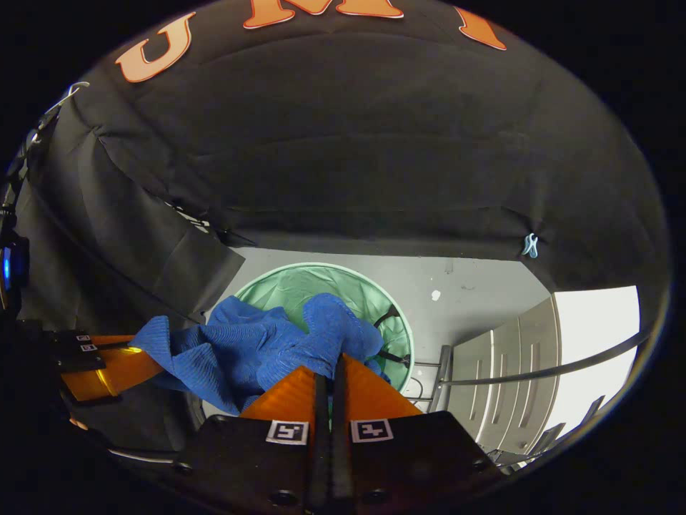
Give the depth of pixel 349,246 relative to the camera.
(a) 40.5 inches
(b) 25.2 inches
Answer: (a) 40.5 inches
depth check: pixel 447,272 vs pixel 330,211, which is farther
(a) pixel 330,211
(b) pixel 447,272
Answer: (b) pixel 447,272
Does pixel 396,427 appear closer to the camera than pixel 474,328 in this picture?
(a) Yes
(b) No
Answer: (a) Yes
